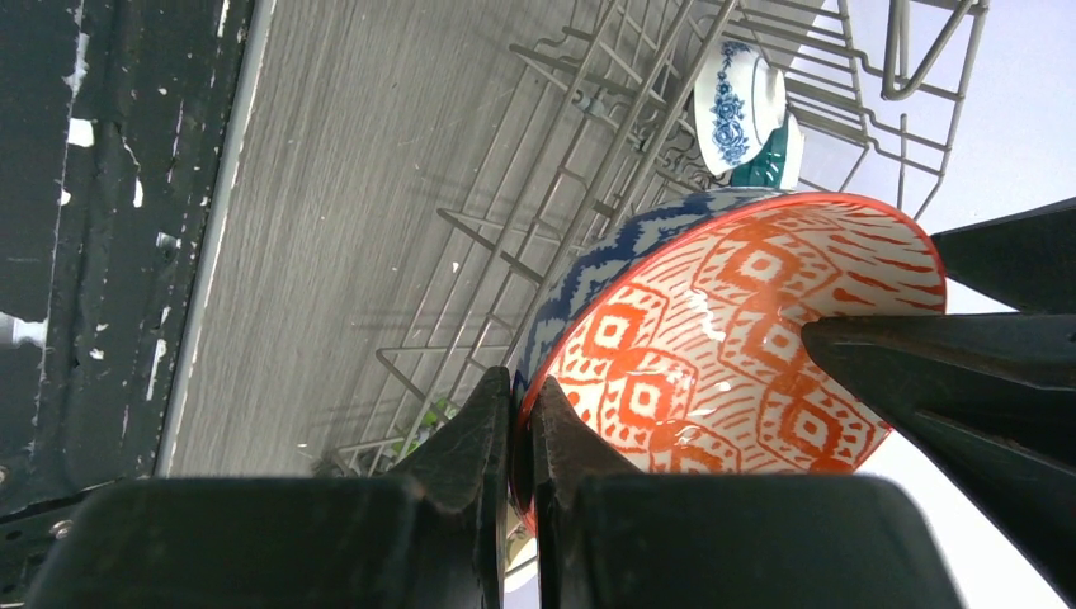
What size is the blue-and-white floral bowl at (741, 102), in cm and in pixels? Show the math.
True size ≈ 9.9 cm
Edge pixels: (740, 42), (740, 164)
Size in pixels = 164 − 42 = 122 px
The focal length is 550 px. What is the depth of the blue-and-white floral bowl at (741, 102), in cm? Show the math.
Depth = focal length × true size ÷ size in pixels = 550 × 9.9 ÷ 122 = 44.6 cm
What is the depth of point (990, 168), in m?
0.663
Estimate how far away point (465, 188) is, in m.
0.413
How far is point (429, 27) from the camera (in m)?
0.320
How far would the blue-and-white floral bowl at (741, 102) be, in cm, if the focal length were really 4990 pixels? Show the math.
Depth = focal length × true size ÷ size in pixels = 4990 × 9.9 ÷ 122 = 404.9 cm
